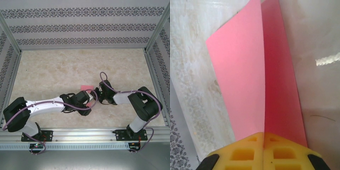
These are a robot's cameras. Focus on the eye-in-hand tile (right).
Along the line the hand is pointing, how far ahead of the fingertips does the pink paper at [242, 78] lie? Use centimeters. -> Roughly 4.1 centimeters.
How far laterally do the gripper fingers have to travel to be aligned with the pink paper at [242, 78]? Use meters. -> Left: 0.018 meters.
